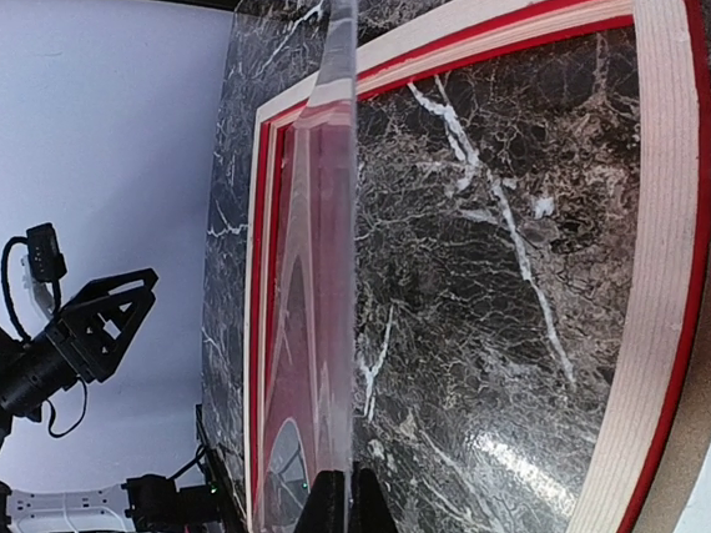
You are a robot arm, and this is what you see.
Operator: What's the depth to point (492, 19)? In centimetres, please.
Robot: 12.9 cm
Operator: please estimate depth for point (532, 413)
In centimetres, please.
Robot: 13.9 cm
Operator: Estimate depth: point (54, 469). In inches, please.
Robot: 24.1 in
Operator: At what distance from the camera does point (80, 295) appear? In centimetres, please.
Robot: 36.2 cm
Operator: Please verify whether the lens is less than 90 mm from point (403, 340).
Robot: no
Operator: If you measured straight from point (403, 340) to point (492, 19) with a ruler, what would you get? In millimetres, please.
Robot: 148 mm
